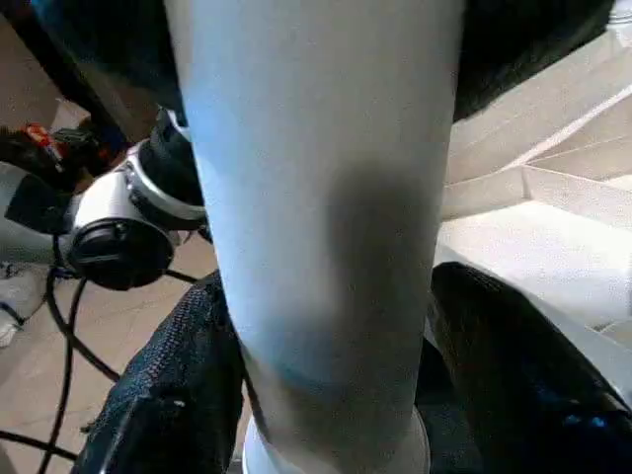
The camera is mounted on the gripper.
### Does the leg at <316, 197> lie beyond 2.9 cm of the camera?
yep

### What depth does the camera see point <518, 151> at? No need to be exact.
47 cm

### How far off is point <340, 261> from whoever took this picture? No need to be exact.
6 cm

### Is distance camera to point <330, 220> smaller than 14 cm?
yep

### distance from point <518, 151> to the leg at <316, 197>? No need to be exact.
49 cm

